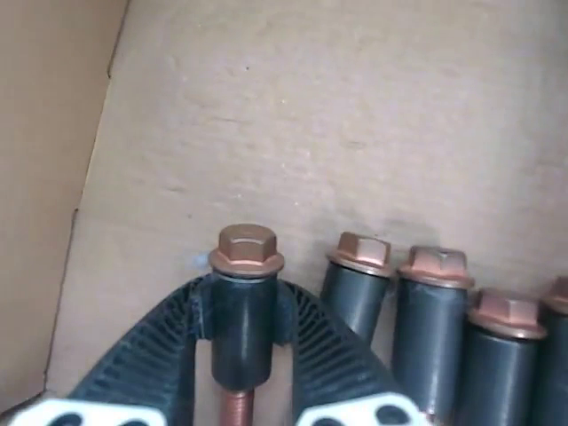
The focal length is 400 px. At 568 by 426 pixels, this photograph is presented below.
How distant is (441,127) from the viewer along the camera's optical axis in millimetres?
144

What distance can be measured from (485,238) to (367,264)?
1.75 inches

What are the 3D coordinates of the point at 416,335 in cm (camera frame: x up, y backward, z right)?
(-4.1, -12.8, 4.4)

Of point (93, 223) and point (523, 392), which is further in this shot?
point (93, 223)

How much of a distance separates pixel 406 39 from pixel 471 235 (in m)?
0.074

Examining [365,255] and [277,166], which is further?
[277,166]

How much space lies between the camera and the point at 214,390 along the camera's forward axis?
15.2 centimetres

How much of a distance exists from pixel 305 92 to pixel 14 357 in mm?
154

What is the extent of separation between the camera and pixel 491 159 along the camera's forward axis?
14.1cm

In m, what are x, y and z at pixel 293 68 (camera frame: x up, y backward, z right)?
(0.053, -0.156, 0.006)

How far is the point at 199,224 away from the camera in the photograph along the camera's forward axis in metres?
0.161

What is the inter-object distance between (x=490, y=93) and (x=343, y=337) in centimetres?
10.3

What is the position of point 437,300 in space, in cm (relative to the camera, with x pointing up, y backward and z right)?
(-2.9, -12.6, 5.0)

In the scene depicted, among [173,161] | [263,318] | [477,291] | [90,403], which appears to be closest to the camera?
[90,403]

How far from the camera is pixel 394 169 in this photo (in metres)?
0.147

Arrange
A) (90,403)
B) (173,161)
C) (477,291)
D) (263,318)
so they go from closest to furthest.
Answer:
(90,403), (263,318), (477,291), (173,161)

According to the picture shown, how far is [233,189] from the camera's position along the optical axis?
15.9 centimetres

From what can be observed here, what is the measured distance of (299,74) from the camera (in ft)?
0.509

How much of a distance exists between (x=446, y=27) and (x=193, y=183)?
0.364 feet

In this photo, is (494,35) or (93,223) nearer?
(494,35)

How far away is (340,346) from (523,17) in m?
0.131

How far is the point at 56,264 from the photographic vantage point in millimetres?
169

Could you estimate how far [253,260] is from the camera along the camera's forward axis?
113 mm
